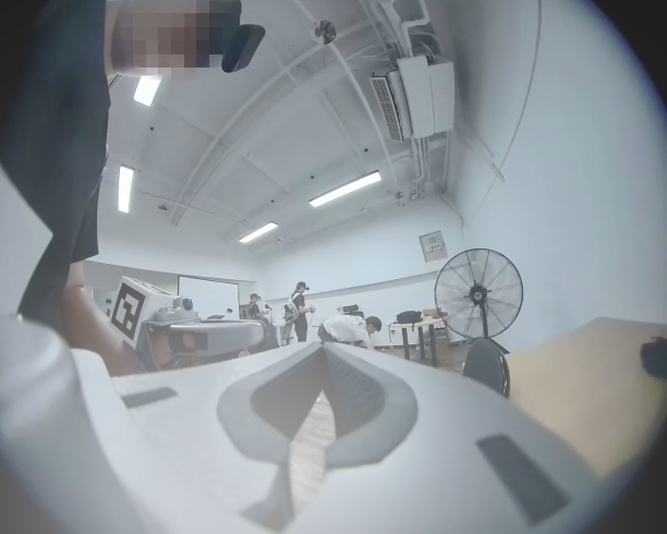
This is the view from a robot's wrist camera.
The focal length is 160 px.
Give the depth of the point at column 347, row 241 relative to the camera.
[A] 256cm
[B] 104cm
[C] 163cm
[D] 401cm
D
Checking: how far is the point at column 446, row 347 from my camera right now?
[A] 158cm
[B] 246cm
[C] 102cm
B
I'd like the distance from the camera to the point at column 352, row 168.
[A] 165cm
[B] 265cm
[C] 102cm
B
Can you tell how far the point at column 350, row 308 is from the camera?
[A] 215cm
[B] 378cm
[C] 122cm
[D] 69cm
B
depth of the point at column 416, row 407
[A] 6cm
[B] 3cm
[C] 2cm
A
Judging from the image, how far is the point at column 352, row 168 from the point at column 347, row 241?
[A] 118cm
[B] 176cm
B
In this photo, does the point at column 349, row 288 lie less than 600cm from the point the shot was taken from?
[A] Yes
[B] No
A
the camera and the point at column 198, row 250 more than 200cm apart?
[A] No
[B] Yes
B
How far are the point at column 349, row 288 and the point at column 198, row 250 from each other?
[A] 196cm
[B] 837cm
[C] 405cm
C
